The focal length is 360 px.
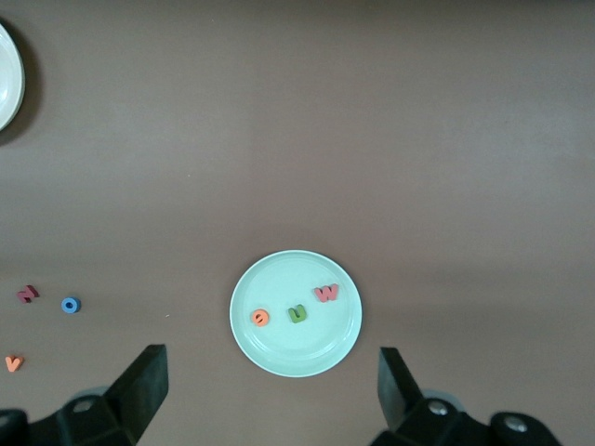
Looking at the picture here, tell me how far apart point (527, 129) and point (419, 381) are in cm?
41.8

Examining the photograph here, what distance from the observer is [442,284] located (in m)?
0.552

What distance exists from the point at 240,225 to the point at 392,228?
23.1 centimetres

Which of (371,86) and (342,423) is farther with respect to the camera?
(342,423)

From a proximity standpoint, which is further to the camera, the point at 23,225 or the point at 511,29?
the point at 23,225

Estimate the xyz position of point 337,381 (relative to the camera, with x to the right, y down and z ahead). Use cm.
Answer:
(5.9, 25.1, 57.3)

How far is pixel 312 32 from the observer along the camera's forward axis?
1.697 feet

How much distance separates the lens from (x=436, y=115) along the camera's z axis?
526mm

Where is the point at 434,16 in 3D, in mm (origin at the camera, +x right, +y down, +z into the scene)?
(194, -299, 512)

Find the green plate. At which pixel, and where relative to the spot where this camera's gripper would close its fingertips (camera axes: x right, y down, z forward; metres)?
(296,358), offset (0.005, 0.150, 0.399)

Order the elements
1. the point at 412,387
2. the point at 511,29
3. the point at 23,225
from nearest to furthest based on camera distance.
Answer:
the point at 412,387, the point at 511,29, the point at 23,225

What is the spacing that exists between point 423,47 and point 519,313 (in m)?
0.428

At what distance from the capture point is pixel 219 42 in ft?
1.710

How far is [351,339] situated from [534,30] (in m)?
0.522

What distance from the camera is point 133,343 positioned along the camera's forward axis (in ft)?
1.884

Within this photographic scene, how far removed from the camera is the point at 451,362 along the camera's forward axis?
0.565 m

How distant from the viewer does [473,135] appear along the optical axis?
527mm

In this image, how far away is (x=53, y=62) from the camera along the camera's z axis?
530 mm
